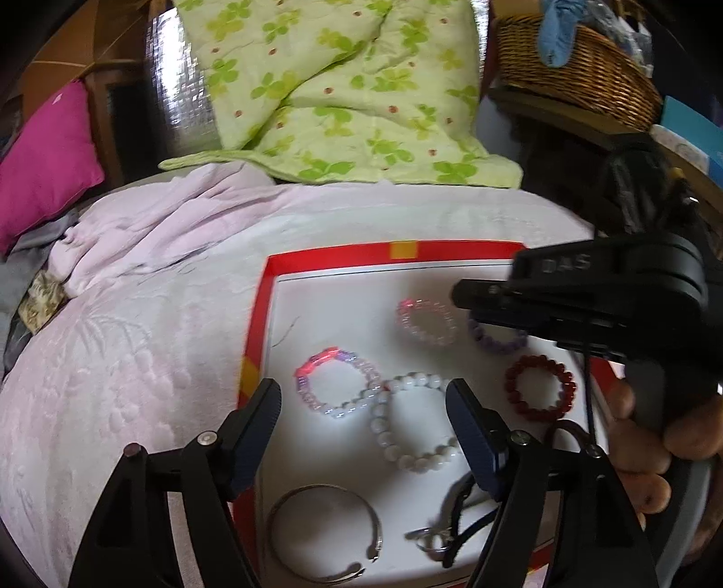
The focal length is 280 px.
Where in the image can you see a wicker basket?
[574,59]

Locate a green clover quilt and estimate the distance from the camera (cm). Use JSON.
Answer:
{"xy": [343, 91], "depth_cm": 51.0}

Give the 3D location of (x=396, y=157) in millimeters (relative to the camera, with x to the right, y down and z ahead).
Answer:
(77, -339, 544)

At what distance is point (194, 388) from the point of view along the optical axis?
0.178m

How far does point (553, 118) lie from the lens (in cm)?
44.0

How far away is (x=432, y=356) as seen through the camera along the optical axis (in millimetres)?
194

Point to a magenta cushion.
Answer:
(40,163)

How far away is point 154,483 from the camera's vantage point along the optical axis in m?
0.054

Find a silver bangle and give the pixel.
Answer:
(325, 532)

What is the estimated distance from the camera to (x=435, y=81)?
0.541m

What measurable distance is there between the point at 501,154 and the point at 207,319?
1.034 meters

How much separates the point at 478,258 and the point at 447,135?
0.519 meters

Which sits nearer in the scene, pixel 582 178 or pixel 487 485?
pixel 487 485

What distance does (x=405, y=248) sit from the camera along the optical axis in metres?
0.257

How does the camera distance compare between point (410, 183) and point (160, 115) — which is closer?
point (410, 183)

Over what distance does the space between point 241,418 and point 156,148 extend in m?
0.946

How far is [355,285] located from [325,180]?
0.315 meters

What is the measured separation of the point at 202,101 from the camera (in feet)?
1.721

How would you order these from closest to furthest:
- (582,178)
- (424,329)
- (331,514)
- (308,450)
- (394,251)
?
1. (331,514)
2. (308,450)
3. (424,329)
4. (394,251)
5. (582,178)

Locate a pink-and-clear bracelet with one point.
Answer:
(336,385)

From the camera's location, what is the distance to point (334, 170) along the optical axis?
482 millimetres

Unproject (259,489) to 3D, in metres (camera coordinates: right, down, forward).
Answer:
(-0.058, 0.102, 0.128)

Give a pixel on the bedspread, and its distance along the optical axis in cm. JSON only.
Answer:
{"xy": [135, 362], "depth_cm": 18.6}
